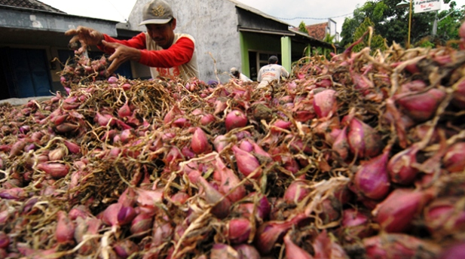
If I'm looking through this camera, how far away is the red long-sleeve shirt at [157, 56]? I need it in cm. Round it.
158cm.

